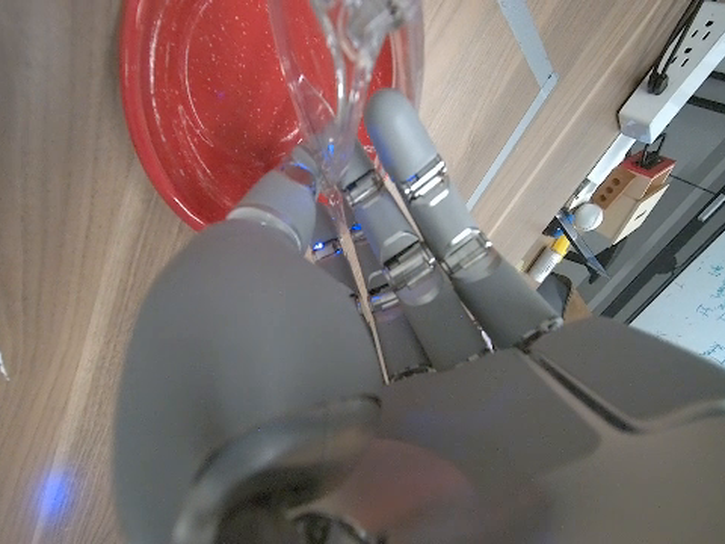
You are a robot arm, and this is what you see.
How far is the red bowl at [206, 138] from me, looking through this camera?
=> I'd say 20 cm.
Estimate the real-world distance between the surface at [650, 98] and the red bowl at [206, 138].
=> Roughly 59 cm in a straight line.
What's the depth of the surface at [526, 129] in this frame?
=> Maybe 42 cm.
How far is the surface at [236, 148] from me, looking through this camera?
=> Looks like 21 cm.
